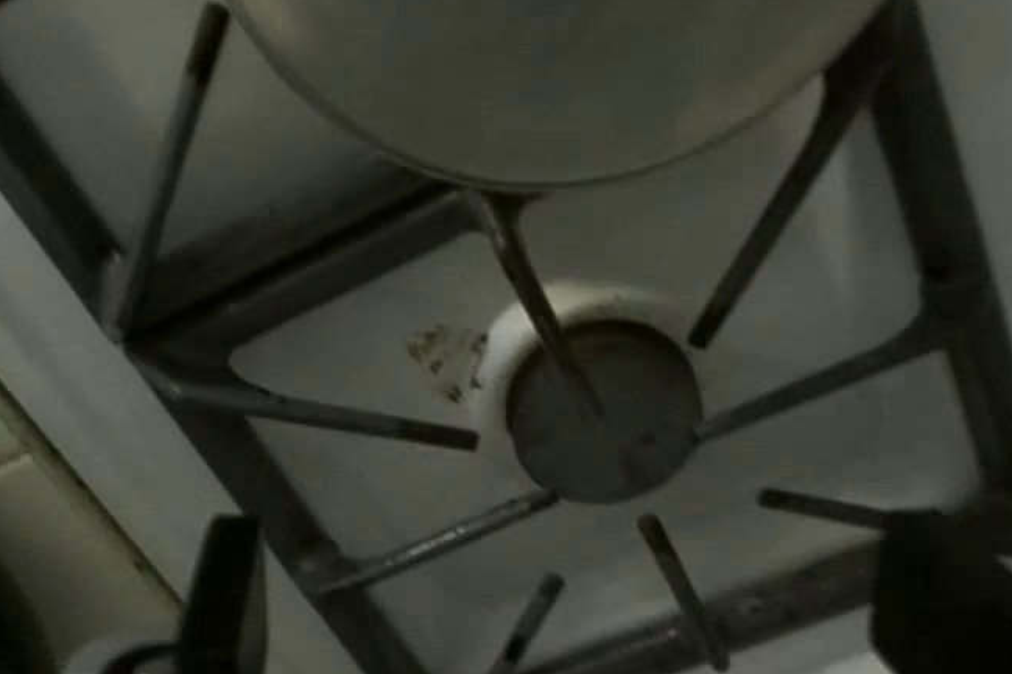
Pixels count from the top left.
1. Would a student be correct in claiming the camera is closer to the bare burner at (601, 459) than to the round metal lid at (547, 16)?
no
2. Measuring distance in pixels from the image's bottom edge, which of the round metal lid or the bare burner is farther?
the round metal lid
